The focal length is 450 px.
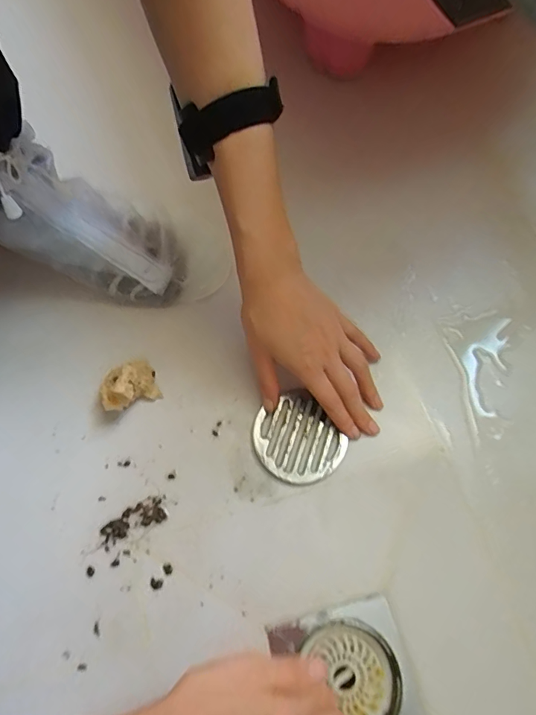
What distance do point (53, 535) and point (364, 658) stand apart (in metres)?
0.270

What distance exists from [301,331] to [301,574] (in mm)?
197

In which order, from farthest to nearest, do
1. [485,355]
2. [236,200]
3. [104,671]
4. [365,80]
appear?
[365,80] > [485,355] > [104,671] > [236,200]

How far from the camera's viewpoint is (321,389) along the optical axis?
37.0 centimetres

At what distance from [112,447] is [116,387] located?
5.7cm

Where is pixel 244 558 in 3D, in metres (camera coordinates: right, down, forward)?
(-0.019, 0.164, 0.363)

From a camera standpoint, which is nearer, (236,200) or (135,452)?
(236,200)

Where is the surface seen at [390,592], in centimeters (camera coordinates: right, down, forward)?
(9.8, 18.8, 35.7)

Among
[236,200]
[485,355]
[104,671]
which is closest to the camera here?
[236,200]

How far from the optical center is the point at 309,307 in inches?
14.00

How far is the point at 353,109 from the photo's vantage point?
2.458 feet

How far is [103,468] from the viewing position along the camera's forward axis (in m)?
0.387

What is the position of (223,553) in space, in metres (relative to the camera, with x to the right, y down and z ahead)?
(-0.036, 0.160, 0.363)

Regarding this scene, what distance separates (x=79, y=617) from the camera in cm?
34.8

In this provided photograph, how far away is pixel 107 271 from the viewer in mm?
420

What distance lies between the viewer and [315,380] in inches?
14.36

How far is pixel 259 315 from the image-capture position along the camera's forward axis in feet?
1.134

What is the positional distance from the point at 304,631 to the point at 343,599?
3.9 centimetres

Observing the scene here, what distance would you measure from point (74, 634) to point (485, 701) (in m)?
0.311

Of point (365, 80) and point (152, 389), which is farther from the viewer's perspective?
point (365, 80)

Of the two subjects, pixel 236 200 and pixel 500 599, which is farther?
pixel 500 599

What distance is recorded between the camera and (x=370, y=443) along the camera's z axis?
39.2cm

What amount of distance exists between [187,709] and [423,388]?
30.5 cm
